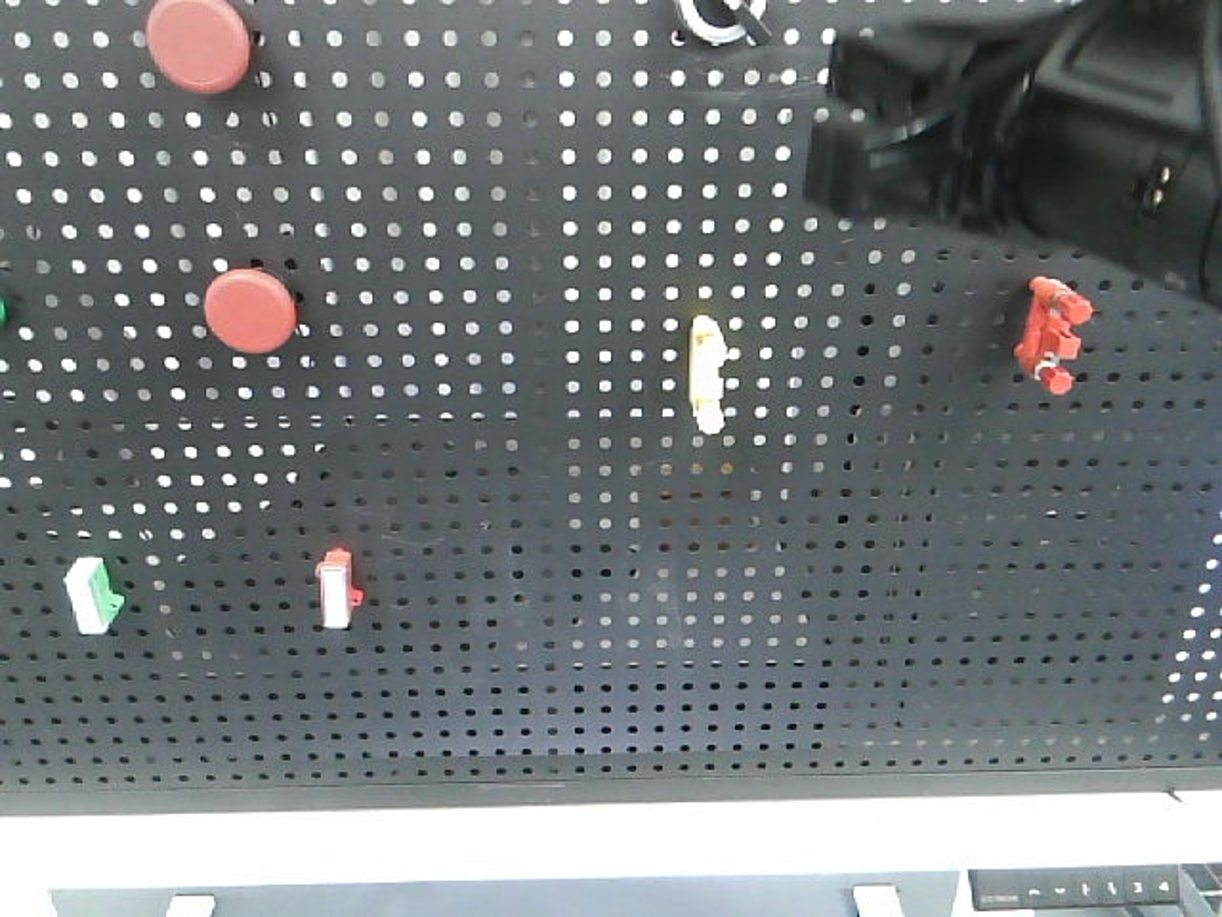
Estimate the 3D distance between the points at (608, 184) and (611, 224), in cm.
1.8
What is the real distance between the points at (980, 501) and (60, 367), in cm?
46.7
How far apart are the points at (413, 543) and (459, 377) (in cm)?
9.9
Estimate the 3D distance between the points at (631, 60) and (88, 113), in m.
0.231
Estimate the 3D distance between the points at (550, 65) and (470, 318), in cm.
11.8
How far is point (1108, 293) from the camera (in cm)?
45.3
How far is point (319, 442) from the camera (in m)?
0.468
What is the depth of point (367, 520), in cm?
49.1
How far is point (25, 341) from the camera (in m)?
0.440
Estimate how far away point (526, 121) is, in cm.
40.6
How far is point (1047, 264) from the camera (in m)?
0.446
